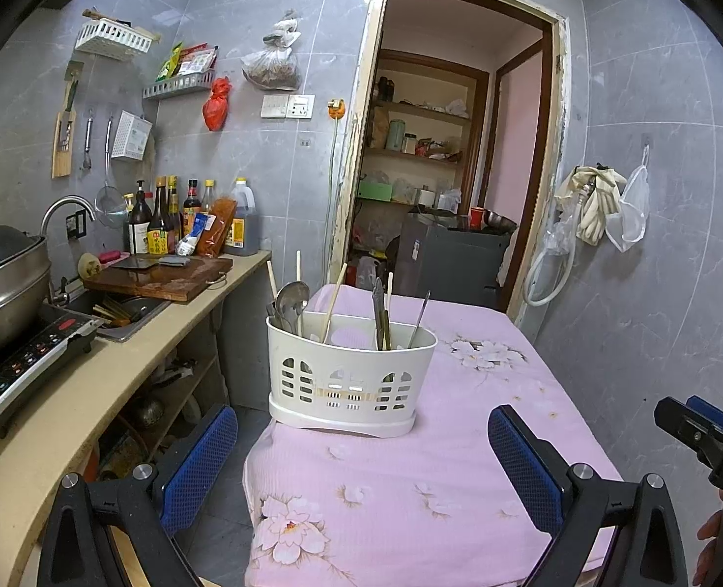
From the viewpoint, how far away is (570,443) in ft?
1.09

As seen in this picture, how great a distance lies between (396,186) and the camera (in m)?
2.17

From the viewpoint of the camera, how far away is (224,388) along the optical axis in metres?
1.12

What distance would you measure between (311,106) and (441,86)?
1.66 meters

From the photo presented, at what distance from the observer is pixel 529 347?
611mm

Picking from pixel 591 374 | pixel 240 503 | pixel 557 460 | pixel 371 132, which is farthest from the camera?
pixel 371 132

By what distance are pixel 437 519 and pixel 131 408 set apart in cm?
83.0

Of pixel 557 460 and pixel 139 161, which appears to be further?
pixel 139 161

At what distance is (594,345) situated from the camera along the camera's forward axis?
0.73 metres

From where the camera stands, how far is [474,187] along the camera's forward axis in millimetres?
2018

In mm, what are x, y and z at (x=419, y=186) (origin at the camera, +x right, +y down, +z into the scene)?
(444, -828, 2196)

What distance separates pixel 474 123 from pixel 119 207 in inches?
86.81

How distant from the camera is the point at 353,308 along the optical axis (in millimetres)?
655

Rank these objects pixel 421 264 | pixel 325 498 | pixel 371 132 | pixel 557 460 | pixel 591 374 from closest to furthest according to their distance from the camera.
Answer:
pixel 557 460, pixel 325 498, pixel 591 374, pixel 421 264, pixel 371 132

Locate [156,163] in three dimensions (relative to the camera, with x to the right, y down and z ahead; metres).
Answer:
(-0.770, -0.512, 0.874)

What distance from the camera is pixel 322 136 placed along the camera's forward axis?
873 mm

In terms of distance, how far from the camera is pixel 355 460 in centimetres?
29.5

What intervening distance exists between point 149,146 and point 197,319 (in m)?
0.78

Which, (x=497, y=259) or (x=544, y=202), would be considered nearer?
(x=544, y=202)

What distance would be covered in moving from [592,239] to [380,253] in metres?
1.50

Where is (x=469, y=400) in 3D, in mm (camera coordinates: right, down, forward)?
(166, 161, 422)

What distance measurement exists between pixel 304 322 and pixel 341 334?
47 mm

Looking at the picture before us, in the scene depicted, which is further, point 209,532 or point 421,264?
point 421,264
